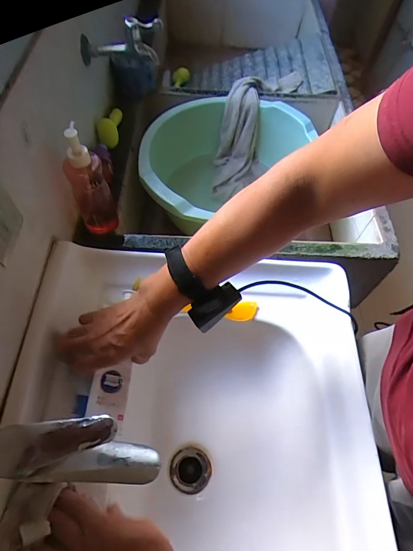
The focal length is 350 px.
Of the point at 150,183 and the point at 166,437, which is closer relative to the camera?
the point at 166,437

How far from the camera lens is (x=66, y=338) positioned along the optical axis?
44.4cm

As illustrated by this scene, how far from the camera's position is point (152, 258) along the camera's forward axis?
550 millimetres

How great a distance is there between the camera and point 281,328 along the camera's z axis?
541 mm

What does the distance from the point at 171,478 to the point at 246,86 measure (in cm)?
84.2

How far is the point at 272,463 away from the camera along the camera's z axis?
20.24 inches

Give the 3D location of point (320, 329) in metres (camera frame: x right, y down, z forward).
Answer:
(0.175, 0.083, 0.534)

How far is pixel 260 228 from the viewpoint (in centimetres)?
36.0

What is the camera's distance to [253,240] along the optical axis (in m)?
0.370

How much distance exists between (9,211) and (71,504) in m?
0.335

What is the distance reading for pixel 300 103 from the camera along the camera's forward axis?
2.801 ft

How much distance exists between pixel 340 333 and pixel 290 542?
0.285 m

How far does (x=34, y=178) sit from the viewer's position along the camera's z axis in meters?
0.453

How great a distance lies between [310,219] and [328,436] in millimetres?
325

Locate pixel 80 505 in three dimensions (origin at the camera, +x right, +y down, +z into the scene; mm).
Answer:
(-136, 248, 373)

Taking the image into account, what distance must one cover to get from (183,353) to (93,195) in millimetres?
288

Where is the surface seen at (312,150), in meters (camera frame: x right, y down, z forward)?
(0.097, -0.114, 0.316)

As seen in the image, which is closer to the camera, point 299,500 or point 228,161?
point 299,500

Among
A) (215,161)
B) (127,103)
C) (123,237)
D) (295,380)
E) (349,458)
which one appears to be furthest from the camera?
(215,161)

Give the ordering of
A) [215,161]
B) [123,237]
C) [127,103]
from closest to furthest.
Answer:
[123,237] < [127,103] < [215,161]

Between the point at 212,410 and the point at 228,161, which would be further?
the point at 228,161

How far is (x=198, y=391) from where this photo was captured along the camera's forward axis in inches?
22.23

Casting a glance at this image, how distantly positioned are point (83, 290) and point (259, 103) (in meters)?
0.634
